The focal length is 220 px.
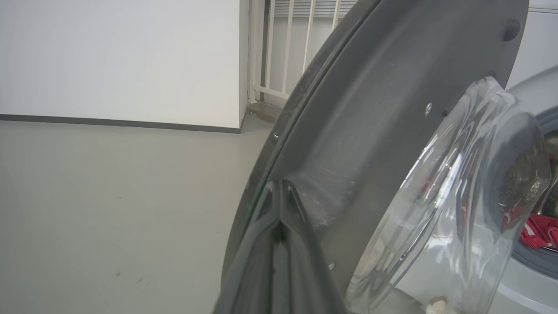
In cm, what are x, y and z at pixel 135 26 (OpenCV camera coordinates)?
(-89.5, -81.8, 133.8)

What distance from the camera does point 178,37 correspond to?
138.5 cm

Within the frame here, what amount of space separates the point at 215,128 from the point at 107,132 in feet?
2.46

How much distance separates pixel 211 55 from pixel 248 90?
0.62 m

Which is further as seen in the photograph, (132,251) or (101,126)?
(101,126)

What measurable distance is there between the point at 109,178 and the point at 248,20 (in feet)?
4.88

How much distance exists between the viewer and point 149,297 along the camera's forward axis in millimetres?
561

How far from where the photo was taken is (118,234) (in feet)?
2.40

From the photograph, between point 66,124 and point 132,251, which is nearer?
point 132,251

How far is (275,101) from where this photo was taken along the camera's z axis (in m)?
1.97

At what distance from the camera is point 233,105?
1604 mm

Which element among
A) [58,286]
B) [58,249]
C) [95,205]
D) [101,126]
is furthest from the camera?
[101,126]

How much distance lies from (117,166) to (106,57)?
80.2 centimetres

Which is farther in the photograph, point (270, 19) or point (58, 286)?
point (270, 19)

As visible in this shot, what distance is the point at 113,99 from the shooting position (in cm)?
151.0

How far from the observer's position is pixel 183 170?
3.774 ft

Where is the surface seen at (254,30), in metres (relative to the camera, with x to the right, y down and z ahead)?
(-0.197, -1.031, 1.782)

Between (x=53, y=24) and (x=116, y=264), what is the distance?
1607mm

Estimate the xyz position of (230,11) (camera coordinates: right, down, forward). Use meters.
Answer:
(-0.299, -0.897, 1.348)

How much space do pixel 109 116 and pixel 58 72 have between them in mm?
401

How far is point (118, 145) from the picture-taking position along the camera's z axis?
1342mm

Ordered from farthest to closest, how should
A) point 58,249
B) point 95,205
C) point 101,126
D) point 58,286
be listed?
1. point 101,126
2. point 95,205
3. point 58,249
4. point 58,286

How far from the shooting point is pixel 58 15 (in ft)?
4.15
